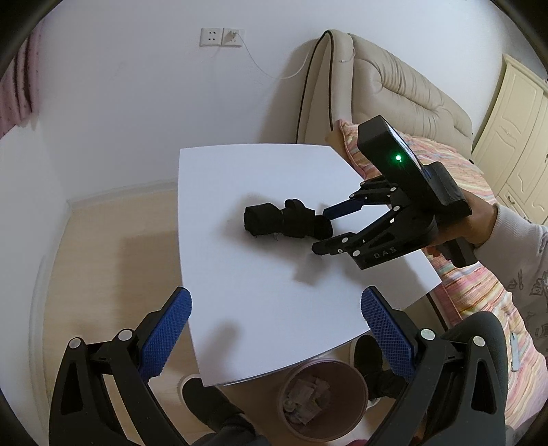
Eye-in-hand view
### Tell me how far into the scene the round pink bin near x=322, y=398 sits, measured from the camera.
18.4 inches

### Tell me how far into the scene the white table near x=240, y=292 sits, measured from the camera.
7.8 inches

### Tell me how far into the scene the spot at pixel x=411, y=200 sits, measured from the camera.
5.8 inches

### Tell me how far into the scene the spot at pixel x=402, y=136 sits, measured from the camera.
26.2 inches

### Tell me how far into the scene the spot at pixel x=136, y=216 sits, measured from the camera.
32.5 inches

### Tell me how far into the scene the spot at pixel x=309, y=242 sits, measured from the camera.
10.2 inches

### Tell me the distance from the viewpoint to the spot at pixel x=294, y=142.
40.1 inches

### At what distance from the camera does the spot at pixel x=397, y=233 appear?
6.3 inches

